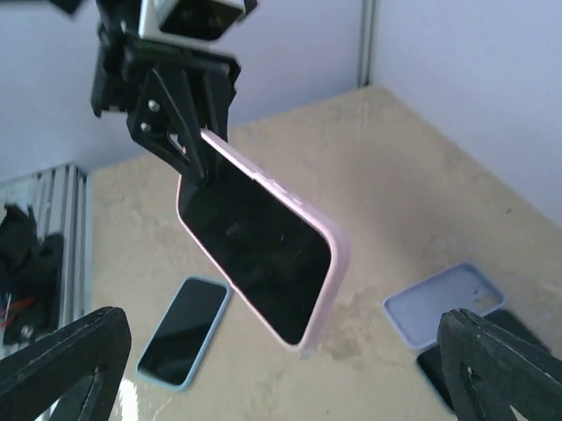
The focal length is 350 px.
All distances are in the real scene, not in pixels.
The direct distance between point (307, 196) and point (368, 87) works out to 39.9 cm.
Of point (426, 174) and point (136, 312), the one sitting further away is point (426, 174).
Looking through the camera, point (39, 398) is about 6.3 cm away.
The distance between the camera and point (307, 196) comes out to 61.9 cm.
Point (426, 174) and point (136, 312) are 53.8 cm apart.
